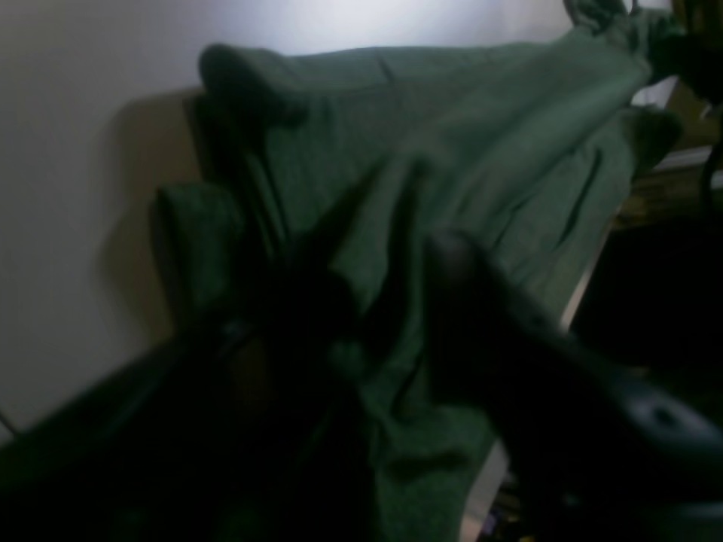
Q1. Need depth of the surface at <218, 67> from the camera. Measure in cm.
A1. approx. 12 centimetres

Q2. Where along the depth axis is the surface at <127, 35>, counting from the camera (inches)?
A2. approx. 5 inches

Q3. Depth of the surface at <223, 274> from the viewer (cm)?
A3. approx. 12 centimetres

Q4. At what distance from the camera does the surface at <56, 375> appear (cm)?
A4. approx. 10 centimetres

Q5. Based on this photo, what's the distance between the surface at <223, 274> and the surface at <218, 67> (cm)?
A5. approx. 6 centimetres

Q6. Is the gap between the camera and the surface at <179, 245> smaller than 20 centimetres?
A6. yes

